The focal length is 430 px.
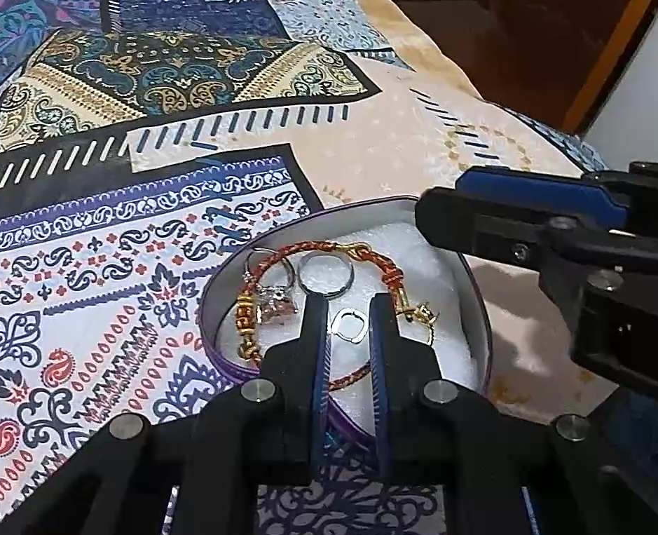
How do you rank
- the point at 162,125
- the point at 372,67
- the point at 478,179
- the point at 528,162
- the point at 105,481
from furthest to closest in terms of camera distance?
the point at 372,67 → the point at 528,162 → the point at 162,125 → the point at 478,179 → the point at 105,481

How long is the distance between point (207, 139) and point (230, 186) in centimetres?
3.1

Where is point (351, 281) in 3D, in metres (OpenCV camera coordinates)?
(0.008, 0.005, 0.162)

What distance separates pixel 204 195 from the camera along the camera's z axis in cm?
19.8

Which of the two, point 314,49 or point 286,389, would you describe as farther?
point 314,49

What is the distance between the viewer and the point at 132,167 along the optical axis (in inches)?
7.68

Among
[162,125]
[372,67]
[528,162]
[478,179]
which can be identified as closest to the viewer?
[478,179]

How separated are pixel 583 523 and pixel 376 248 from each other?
130mm

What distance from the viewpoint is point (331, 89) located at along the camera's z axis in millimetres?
256

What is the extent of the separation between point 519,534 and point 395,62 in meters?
0.499

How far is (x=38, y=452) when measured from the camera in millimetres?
121

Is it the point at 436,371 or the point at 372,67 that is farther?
the point at 372,67

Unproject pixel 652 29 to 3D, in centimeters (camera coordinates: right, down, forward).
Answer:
(82.5, -56.7, 73.6)

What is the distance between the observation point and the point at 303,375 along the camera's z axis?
8.9 centimetres

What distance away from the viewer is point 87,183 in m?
0.186

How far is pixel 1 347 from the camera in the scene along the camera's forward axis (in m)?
0.138

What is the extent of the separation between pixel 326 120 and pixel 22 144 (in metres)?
0.176

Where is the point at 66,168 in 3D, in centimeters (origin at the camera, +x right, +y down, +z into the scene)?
(-13.4, -4.5, 18.5)

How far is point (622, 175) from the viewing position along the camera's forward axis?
4.55 inches

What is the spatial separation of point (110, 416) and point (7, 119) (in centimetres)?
17.1

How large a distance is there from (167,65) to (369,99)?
130 mm

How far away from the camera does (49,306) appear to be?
0.159m

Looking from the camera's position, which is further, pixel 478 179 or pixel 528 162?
pixel 528 162
